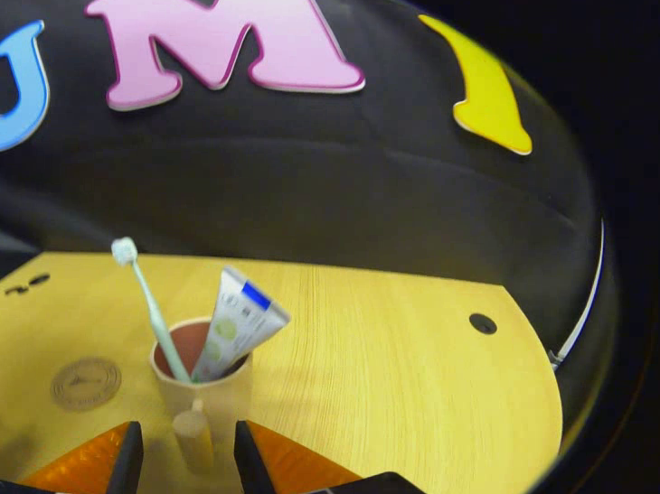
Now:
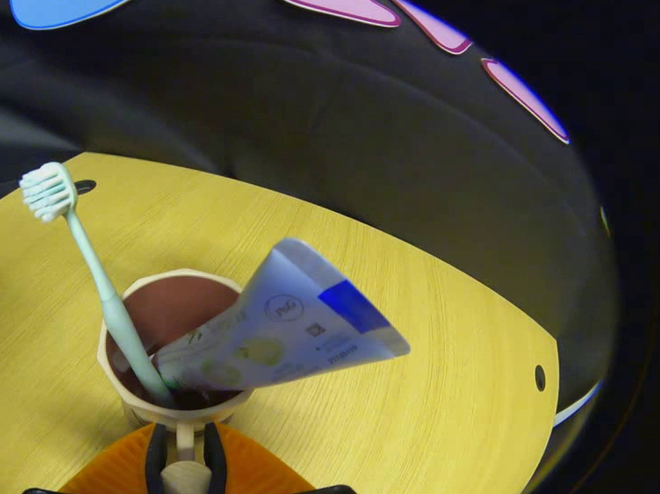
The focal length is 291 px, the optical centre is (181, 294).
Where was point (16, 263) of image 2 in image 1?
out of view
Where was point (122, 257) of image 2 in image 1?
[61, 317]
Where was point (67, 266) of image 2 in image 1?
[26, 326]
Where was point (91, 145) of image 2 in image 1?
[47, 247]
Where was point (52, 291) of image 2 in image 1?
[16, 340]
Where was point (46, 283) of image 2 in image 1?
[13, 337]
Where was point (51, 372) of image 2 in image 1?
[10, 383]
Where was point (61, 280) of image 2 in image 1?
[22, 334]
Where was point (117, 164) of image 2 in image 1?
[65, 259]
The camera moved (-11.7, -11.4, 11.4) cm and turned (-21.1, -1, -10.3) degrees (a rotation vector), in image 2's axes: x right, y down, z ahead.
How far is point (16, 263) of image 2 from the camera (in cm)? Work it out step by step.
Match in image 1: out of view, so can't triangulate
Estimated depth ≈ 33.8 cm
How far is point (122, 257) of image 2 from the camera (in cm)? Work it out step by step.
Match in image 1: (61, 317)
Lens distortion: too large to triangulate
Estimated depth ≈ 33.5 cm
